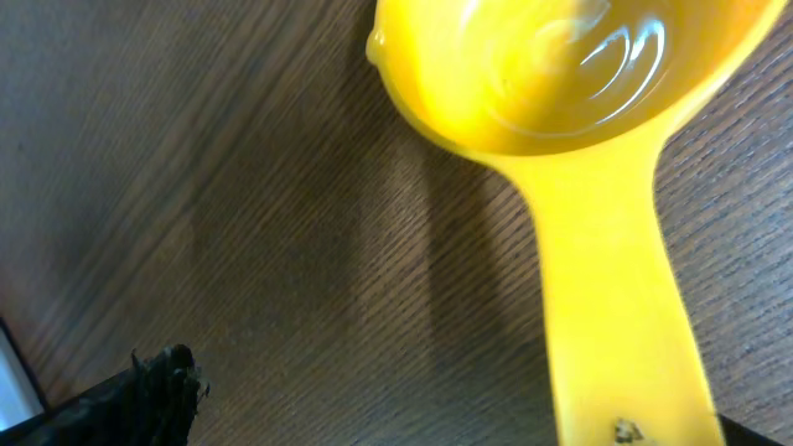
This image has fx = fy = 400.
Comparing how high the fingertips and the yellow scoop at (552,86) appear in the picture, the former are lower.
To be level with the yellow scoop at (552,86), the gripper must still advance 0.03 m.
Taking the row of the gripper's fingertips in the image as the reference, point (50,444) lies below it.
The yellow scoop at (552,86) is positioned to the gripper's right.
